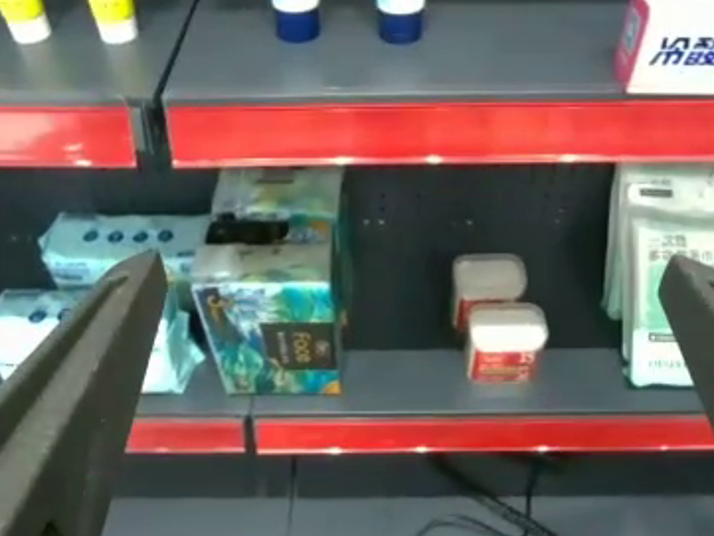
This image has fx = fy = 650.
Order pixel (x=289, y=465) and pixel (x=287, y=169) by distance to the camera: which is closest? -> Pixel (x=287, y=169)
Pixel (x=269, y=32) is how far from the camera? -> 49.8 centimeters
How much more distant than pixel (x=283, y=335) is pixel (x=210, y=364)? -> 10.3 centimeters
